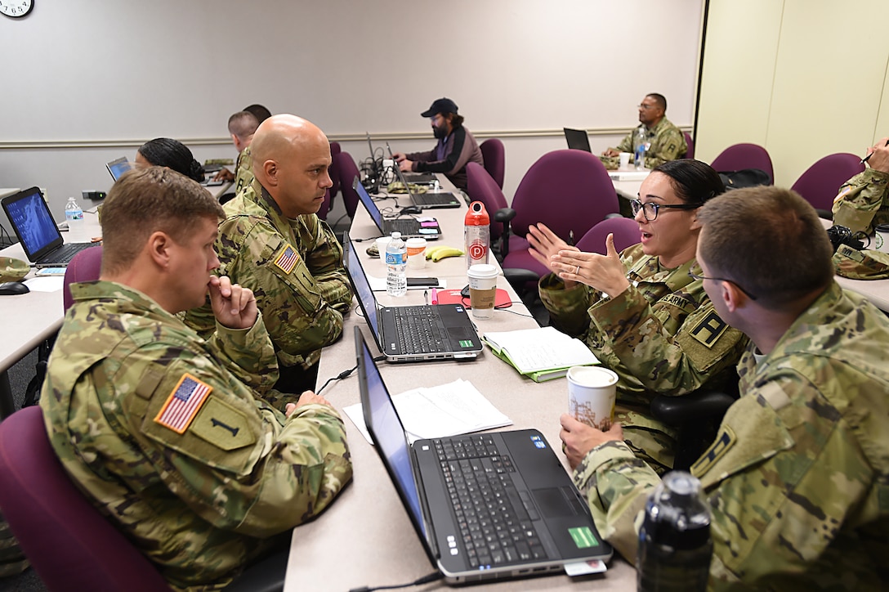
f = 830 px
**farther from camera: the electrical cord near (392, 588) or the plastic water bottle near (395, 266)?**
plastic water bottle

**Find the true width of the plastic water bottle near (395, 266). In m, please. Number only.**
0.06

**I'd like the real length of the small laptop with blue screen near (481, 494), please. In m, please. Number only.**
0.45

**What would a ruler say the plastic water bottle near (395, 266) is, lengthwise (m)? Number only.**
0.18

